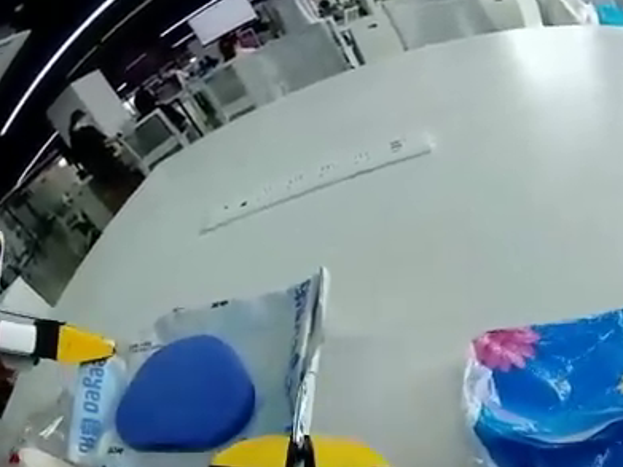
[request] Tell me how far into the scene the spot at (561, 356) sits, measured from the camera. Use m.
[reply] 0.123 metres.
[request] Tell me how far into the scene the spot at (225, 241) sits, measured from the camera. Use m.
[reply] 0.377 metres.
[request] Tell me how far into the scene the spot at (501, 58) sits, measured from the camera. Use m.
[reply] 0.507 metres.
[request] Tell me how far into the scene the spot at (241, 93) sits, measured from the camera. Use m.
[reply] 2.286 metres.
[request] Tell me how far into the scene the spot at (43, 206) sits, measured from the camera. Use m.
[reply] 4.057 metres.
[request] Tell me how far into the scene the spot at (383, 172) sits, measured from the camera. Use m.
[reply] 0.341 metres.
